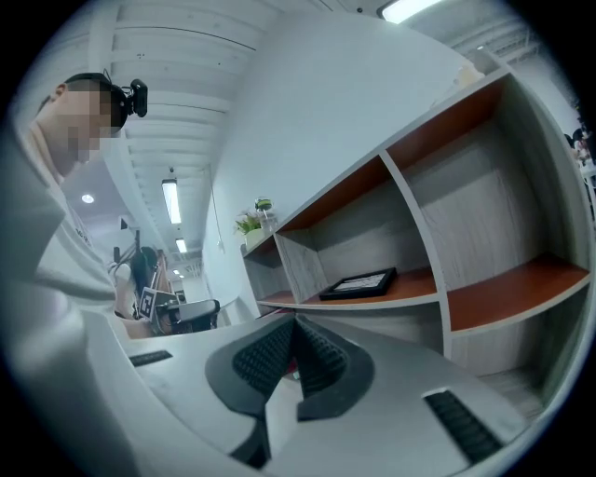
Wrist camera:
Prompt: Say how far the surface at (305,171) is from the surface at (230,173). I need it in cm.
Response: 84.5 centimeters

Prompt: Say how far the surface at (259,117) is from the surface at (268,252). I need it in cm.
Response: 73.2 centimeters

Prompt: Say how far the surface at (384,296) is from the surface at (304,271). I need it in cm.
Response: 22.7 centimeters

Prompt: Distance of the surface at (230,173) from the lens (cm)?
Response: 99.7 centimeters

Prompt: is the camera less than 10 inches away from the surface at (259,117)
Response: Nope

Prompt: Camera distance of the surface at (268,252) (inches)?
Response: 25.1 inches

